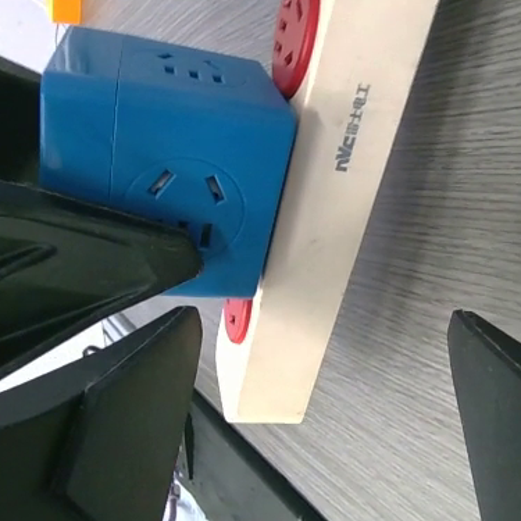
- Going by the picture, should the cube at (163, 181) be shifted right or left to make it less off-centre?
- right
- Would choosing the cream socket strip at (350, 132) be an error if the request was for whichever of the cream socket strip at (350, 132) and the cube at (163, 181) is further right in the image?
- no
